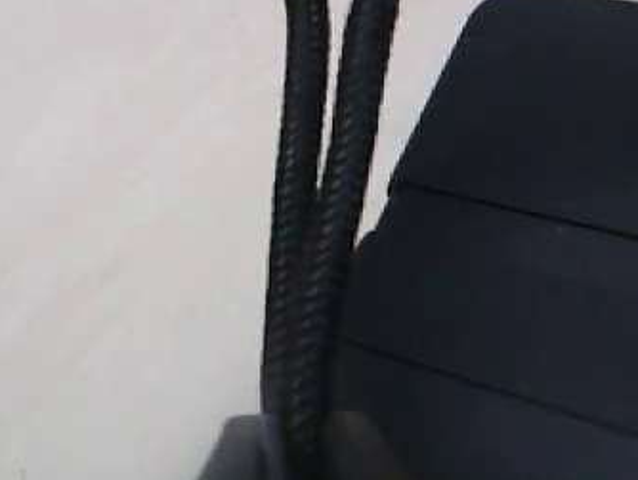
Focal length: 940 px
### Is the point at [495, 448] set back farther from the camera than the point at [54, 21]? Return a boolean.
false

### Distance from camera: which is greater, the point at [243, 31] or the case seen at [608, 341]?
point at [243, 31]

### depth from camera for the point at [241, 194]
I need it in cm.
29.9

